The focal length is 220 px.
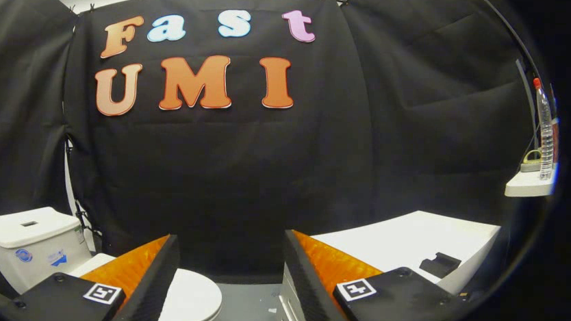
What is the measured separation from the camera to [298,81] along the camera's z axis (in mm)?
1155

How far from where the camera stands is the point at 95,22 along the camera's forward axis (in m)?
0.89

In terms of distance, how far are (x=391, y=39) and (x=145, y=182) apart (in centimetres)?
168.3

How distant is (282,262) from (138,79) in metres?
1.53

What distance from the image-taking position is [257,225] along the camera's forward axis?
47.32 inches

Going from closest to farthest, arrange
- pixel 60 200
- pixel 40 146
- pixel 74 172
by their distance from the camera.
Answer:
pixel 40 146, pixel 60 200, pixel 74 172

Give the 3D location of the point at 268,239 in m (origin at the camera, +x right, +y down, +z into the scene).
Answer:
(-0.081, 0.522, 1.228)

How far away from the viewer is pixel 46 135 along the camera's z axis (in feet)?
2.41

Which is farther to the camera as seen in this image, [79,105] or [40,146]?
[79,105]

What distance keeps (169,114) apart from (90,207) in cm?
97.3

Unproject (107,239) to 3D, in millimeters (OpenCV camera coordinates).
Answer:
(-1177, 679, 1105)

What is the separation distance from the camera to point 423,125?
939mm

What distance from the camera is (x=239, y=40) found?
1.08 m

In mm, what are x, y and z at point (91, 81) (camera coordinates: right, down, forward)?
(-1208, -585, 945)

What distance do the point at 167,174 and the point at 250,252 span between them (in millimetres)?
713

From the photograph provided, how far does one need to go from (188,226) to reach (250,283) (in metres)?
0.61

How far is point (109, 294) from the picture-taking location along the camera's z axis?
53 mm

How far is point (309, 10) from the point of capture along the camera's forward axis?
1.17 m

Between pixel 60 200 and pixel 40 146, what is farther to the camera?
pixel 60 200

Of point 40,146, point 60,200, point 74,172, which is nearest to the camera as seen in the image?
point 40,146

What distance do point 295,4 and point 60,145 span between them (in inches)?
74.59

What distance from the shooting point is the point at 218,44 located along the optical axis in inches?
41.90
